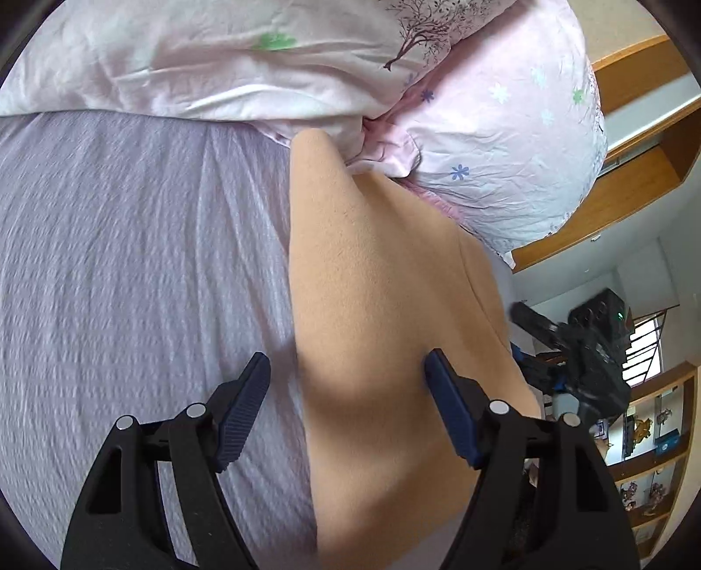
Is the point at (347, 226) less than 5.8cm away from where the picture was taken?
No.
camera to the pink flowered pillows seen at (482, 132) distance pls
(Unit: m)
0.232m.
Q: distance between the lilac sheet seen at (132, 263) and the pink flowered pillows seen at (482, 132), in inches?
12.5in.
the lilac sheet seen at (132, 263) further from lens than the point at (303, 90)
No.
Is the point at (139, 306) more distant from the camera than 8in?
No.
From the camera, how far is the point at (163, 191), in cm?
11.4cm.
